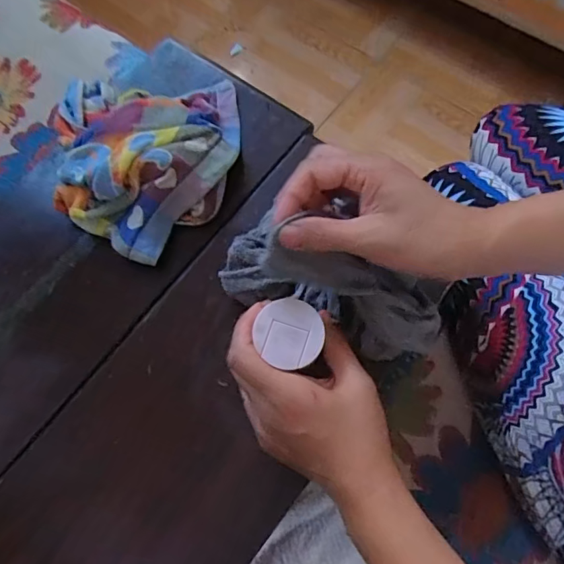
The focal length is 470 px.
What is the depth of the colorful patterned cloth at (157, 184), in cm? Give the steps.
Edges: (54, 126), (240, 126)
Actual size ~ 17.1 cm
Size in the image = 240 - 54 = 186 px
Distance from the camera = focal length * actual size / size in the image = 470 * 17.1 / 186 = 43.2 cm
